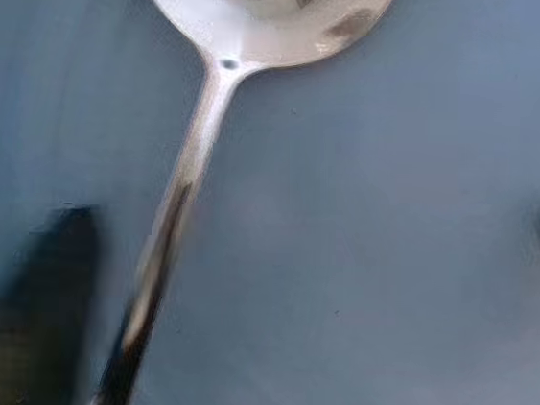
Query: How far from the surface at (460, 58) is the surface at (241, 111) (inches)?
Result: ~1.9 inches.
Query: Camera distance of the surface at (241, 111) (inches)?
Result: ~5.3 inches.
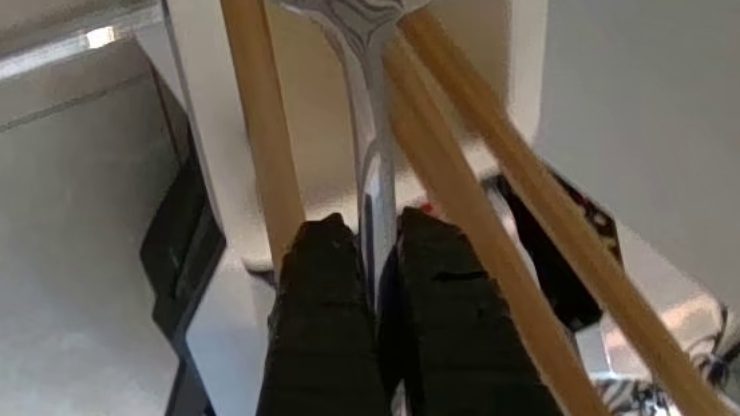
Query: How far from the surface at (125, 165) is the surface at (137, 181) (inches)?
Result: ~0.9 inches.
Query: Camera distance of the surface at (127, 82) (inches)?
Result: ~31.6 inches.
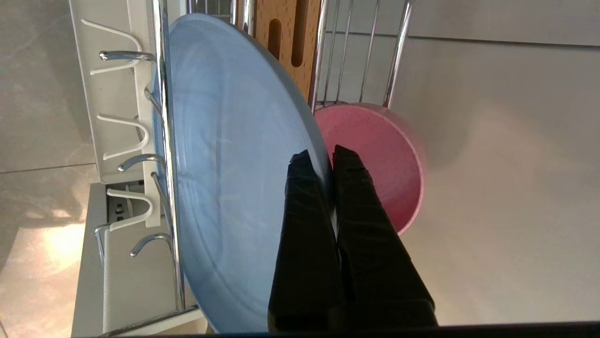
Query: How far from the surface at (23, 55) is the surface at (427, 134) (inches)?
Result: ~27.4 inches.
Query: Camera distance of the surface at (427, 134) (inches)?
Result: ~11.0 inches.
